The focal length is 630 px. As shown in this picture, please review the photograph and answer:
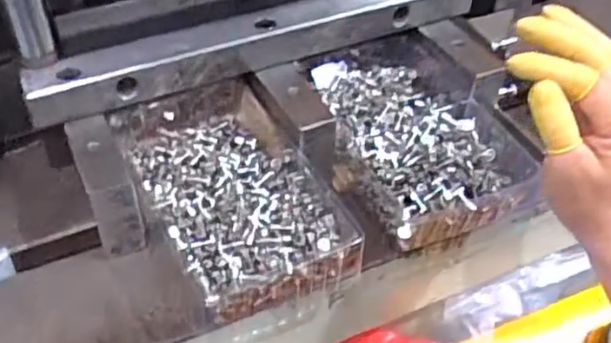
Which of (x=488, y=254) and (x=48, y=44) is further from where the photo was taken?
(x=488, y=254)

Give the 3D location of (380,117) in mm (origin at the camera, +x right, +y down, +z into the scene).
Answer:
(65, -48, 574)

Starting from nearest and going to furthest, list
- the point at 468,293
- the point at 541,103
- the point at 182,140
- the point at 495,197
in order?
the point at 541,103
the point at 495,197
the point at 182,140
the point at 468,293

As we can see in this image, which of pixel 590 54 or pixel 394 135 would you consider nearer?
pixel 590 54

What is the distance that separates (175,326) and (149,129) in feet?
0.64

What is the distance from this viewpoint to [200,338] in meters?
0.44

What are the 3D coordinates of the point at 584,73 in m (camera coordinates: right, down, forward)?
(0.170, -0.060, 0.412)

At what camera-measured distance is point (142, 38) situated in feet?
1.69

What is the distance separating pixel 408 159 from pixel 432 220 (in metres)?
0.07

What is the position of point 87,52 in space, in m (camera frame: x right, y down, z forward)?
(-0.177, -0.096, 0.495)

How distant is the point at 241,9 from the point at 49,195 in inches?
9.37

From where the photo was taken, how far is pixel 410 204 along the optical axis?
499 mm

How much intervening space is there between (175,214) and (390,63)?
0.896 feet

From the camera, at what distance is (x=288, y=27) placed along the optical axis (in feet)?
1.77

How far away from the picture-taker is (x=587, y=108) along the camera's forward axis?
407 millimetres

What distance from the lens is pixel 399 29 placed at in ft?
1.98

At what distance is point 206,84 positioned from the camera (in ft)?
1.75

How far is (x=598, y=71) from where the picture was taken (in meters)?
0.41

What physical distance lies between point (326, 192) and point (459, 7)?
0.24 metres

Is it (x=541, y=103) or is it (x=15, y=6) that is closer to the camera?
(x=541, y=103)

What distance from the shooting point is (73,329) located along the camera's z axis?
43.6 centimetres

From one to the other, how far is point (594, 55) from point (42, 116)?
1.282 feet

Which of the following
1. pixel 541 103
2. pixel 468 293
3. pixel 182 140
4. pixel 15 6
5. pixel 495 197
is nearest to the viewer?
pixel 541 103
